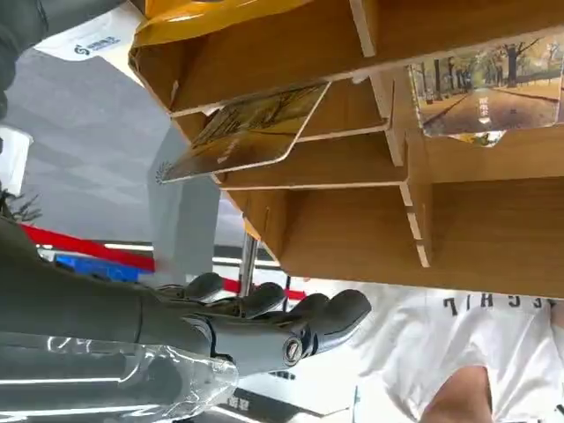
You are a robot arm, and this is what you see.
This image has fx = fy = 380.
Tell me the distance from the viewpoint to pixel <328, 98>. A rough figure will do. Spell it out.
One hundred sixty-eight millimetres.

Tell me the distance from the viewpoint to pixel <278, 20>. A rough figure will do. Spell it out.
One hundred sixty-four millimetres.

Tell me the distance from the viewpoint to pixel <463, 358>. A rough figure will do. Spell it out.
Seven hundred forty millimetres.

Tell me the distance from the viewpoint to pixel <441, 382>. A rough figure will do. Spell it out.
Seven hundred twenty millimetres.

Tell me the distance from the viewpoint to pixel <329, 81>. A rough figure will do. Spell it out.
One hundred forty-two millimetres.

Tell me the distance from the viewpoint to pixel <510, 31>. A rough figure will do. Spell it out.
One hundred fourteen millimetres.

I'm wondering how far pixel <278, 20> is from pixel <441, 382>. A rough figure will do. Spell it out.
Seven hundred forty-five millimetres.

